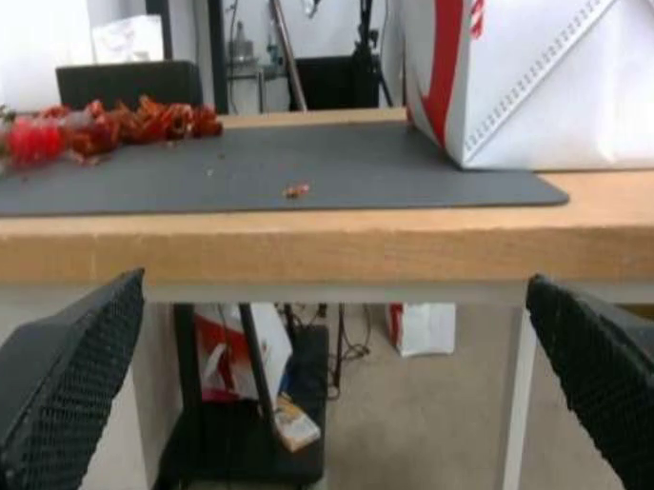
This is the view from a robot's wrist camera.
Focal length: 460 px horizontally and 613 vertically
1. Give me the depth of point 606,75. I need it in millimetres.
321 millimetres
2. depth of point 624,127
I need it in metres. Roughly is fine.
0.33 metres
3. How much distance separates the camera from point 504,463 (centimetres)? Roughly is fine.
94 centimetres
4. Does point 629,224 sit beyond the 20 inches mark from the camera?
No
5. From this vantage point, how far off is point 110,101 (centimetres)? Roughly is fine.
80 centimetres
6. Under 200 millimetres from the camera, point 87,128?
No
